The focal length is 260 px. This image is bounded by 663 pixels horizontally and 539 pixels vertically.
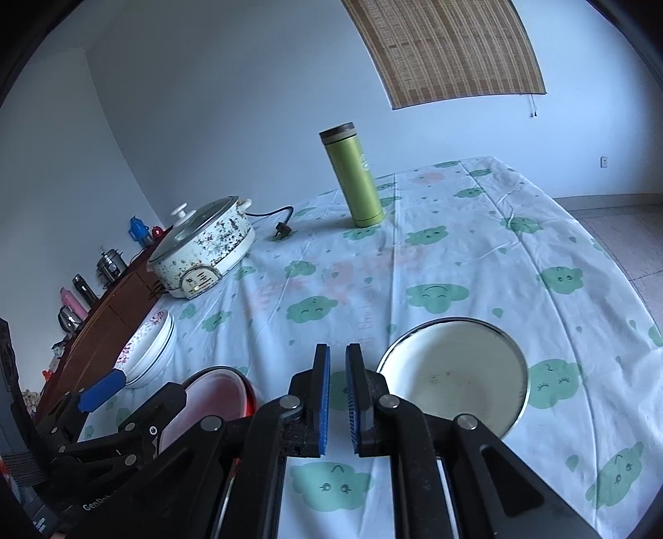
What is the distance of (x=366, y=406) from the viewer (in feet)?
0.254

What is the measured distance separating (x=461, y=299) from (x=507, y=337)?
104 mm

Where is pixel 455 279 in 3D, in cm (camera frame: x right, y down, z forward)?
(14.1, -0.8, 27.3)

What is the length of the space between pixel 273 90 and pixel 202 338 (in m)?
1.758

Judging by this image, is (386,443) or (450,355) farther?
(450,355)

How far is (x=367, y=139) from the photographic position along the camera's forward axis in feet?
4.959

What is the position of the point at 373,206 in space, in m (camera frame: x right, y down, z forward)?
(0.071, -0.140, 0.435)

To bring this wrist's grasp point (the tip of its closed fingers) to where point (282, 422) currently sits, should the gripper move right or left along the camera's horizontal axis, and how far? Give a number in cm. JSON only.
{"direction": "left", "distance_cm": 1.7}

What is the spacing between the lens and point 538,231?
266mm

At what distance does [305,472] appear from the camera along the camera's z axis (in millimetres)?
168

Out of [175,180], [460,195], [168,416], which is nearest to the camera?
[168,416]

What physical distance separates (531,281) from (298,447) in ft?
0.927

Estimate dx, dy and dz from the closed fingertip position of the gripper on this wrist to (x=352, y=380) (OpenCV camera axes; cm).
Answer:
(0.6, 0.0, -3.6)

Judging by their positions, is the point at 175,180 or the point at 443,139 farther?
the point at 175,180

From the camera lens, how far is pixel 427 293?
0.274m

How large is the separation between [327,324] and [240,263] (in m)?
0.334

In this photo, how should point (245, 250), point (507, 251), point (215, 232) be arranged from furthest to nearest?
point (245, 250) → point (215, 232) → point (507, 251)

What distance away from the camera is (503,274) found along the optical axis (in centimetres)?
24.6

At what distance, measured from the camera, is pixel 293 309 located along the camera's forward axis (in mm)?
343

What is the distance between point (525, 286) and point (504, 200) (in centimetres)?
21.9

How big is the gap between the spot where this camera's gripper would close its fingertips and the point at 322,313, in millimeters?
187

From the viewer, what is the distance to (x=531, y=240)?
26.1cm

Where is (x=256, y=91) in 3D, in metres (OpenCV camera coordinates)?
(-0.555, -1.388, 1.362)

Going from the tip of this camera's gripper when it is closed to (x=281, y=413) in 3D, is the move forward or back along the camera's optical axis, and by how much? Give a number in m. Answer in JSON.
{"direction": "back", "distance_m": 0.056}

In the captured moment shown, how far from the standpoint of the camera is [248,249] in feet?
1.826

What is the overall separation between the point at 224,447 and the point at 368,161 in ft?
5.962

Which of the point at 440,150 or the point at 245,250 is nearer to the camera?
the point at 245,250
